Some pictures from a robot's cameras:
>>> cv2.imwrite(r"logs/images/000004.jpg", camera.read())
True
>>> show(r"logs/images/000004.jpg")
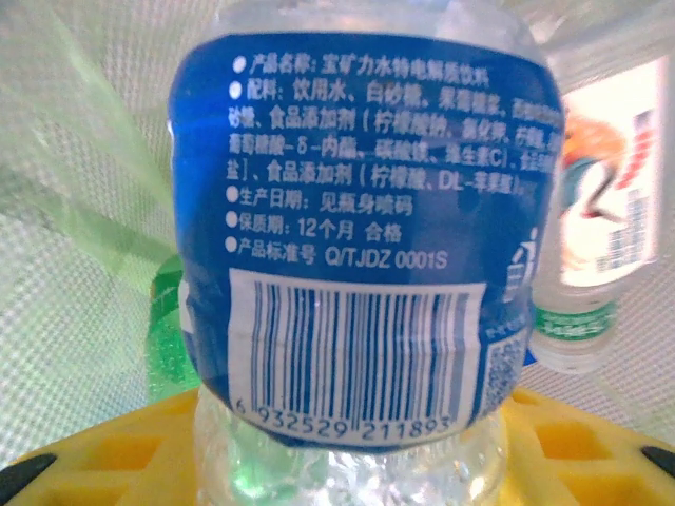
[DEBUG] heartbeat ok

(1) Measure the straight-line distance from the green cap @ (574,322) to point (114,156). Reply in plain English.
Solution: The segment joining the green cap @ (574,322) and point (114,156) has a length of 0.186 meters.
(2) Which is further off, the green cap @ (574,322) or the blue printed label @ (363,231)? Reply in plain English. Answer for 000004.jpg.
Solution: Between the green cap @ (574,322) and the blue printed label @ (363,231), the more distant from the lens is the green cap.
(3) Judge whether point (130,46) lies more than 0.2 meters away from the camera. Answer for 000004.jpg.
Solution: No.
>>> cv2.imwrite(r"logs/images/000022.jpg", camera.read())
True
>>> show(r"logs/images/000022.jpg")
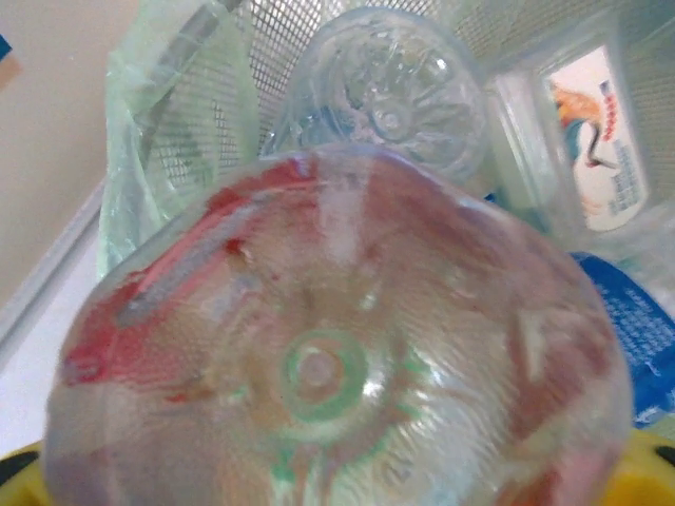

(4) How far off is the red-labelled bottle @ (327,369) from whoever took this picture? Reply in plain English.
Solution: Along the camera's viewing axis, the red-labelled bottle @ (327,369) is 0.067 meters out.
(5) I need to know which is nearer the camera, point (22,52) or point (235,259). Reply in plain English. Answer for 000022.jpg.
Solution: Between point (22,52) and point (235,259), the one closer to the camera is point (235,259).
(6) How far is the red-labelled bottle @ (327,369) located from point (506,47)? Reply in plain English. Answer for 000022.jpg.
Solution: The red-labelled bottle @ (327,369) and point (506,47) are 0.199 meters apart.
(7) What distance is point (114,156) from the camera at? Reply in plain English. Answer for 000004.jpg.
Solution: Point (114,156) has a depth from the camera of 0.121 meters.
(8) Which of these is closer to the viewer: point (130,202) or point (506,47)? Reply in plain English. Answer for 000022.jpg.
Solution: For point (130,202) versus point (506,47), closer to the camera is point (130,202).
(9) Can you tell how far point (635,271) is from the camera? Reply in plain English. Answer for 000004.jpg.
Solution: The distance from the camera to point (635,271) is 0.146 meters.
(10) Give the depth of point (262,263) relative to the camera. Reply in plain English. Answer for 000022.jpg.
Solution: The camera depth at point (262,263) is 0.076 meters.
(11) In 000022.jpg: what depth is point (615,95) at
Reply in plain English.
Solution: The distance between the lens and point (615,95) is 0.168 meters.
